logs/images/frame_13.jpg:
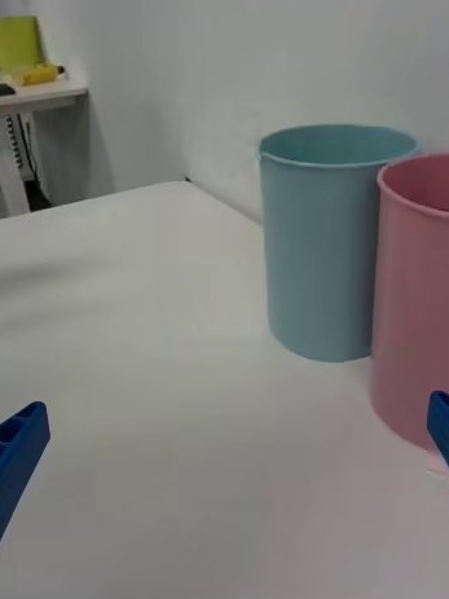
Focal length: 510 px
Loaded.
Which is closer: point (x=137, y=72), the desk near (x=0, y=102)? point (x=137, y=72)
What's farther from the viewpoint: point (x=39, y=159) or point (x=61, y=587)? point (x=39, y=159)
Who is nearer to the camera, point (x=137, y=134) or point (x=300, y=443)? point (x=300, y=443)
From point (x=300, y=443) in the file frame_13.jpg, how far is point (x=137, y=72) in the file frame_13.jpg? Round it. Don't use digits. one hundred three centimetres
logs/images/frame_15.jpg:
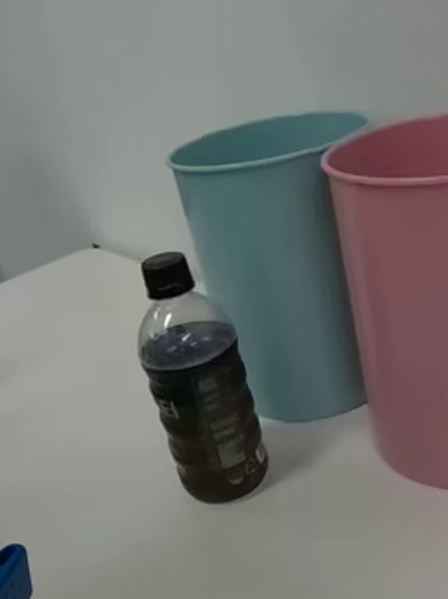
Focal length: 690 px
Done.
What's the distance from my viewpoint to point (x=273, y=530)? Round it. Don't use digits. forty-six centimetres
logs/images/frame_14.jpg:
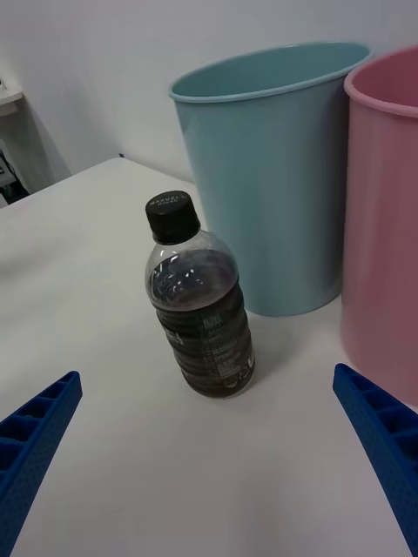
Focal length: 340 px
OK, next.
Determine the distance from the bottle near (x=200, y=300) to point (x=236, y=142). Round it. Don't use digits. twelve centimetres
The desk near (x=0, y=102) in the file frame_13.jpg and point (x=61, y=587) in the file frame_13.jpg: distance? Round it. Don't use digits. one hundred sixty centimetres
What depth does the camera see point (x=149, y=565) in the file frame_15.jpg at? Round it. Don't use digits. forty-five centimetres
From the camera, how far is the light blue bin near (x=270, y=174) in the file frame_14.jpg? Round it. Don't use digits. twenty-six centimetres
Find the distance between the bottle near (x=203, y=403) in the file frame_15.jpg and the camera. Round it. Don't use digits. forty-six centimetres
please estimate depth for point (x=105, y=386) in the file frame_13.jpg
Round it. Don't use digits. fifty-five centimetres
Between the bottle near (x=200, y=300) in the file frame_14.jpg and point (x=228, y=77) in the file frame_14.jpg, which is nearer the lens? the bottle near (x=200, y=300) in the file frame_14.jpg
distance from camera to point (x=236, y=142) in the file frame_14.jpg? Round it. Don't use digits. twenty-five centimetres
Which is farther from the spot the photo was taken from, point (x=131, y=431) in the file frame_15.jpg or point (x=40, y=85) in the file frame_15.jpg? point (x=40, y=85) in the file frame_15.jpg
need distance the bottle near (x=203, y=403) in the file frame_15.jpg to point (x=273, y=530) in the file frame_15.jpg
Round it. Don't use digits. ten centimetres
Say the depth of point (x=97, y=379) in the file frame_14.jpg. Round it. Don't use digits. thirty-five centimetres
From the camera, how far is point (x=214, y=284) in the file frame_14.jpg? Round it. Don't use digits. twenty-three centimetres
